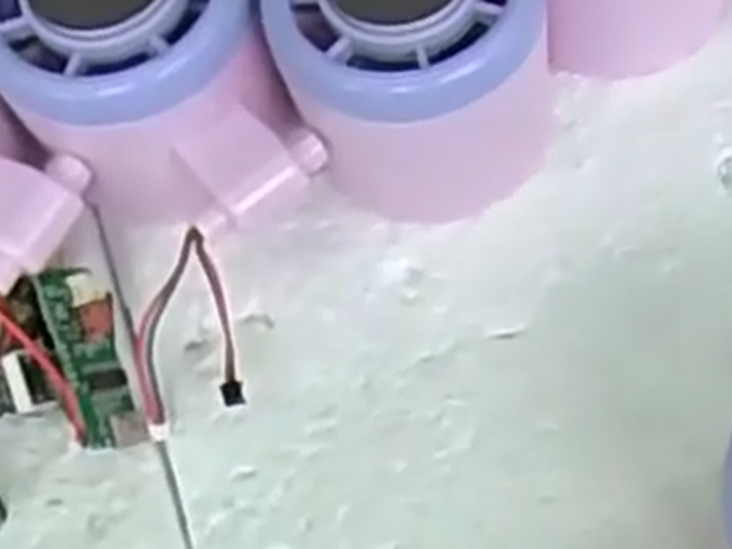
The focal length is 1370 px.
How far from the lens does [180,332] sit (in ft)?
1.011

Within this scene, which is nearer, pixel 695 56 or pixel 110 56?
pixel 110 56

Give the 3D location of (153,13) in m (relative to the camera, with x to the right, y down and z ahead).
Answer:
(-0.041, -0.051, 0.275)

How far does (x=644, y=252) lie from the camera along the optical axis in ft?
0.961

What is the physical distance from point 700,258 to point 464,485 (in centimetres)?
7.0

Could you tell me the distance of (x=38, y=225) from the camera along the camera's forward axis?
0.284 m

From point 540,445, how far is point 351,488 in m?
0.040

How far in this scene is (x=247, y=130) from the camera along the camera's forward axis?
285 mm

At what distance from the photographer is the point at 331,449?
11.35 inches

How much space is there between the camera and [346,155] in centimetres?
31.5

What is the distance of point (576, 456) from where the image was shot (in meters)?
0.276

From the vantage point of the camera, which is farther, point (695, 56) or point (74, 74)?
point (695, 56)

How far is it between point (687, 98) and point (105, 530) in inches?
6.21

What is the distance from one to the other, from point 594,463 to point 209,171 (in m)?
0.098

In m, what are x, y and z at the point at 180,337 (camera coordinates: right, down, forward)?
(-0.040, 0.014, 0.307)

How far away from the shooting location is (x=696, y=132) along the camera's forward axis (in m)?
0.304

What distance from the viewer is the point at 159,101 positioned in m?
0.283

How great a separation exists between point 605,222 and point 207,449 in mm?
98

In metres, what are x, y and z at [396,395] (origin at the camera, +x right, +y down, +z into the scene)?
(0.007, 0.025, 0.291)

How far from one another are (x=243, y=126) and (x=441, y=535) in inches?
3.63
